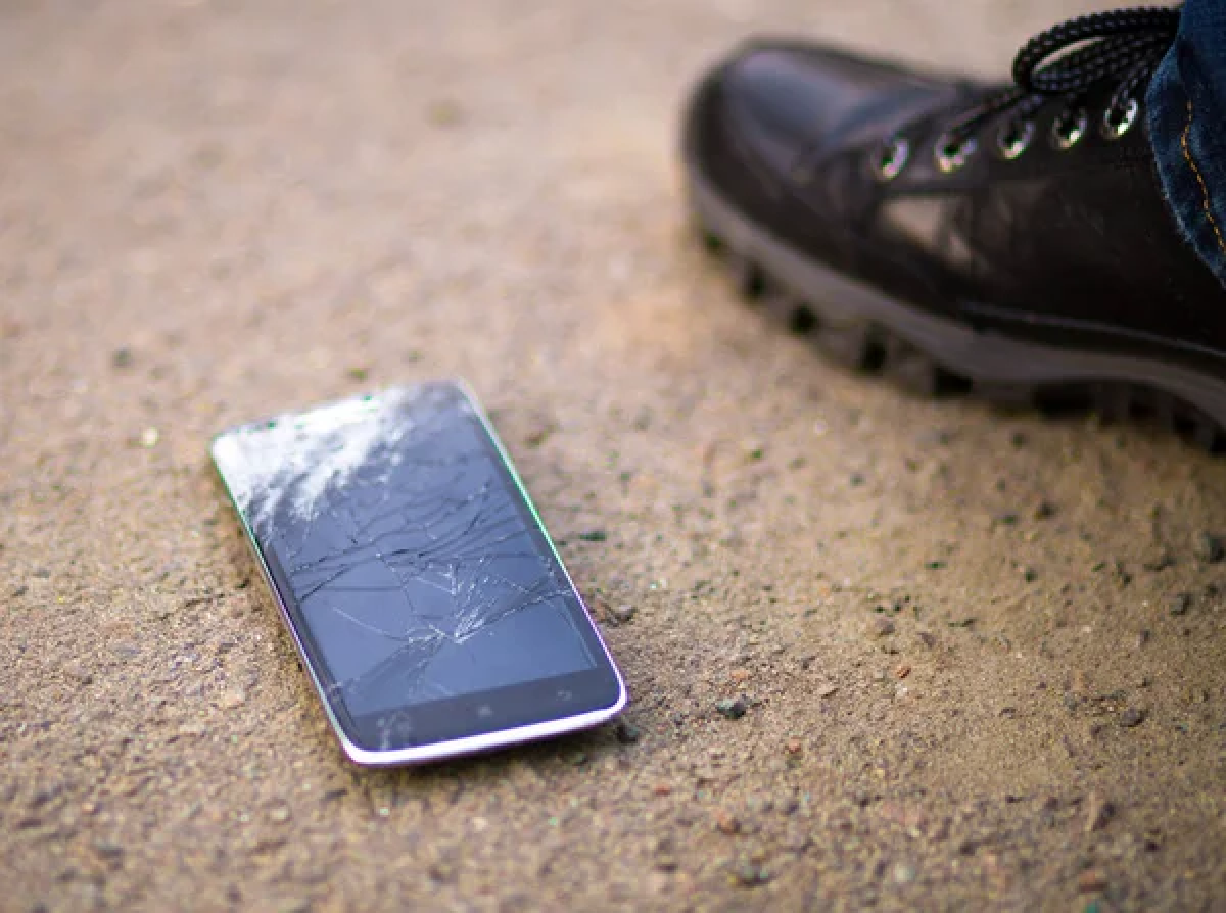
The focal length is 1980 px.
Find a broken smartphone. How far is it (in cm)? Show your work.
Position in the image: (417, 579)
Opposite edges: (287, 415), (544, 734)
Size in pixels = √((544 - 287)² + (734 - 415)²) = 410 px
Actual size ≈ 10.6 cm
Distance from the camera = focal length × actual size / size in pixels = 1980 × 10.6 / 410 = 51.2 cm
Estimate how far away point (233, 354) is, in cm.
63.2
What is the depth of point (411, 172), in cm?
74.2
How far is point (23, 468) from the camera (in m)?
0.575
